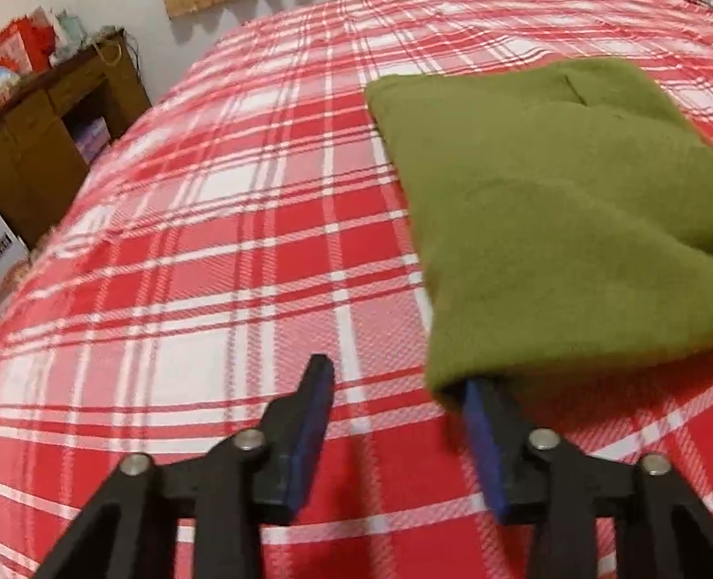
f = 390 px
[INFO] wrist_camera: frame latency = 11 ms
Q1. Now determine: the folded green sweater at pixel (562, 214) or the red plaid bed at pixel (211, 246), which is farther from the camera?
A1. The red plaid bed

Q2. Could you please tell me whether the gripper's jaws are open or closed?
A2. The gripper's jaws are open.

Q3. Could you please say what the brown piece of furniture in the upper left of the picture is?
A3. A wooden desk

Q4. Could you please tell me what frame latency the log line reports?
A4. The reported frame latency is 11 ms.

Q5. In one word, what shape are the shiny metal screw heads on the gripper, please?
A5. Round

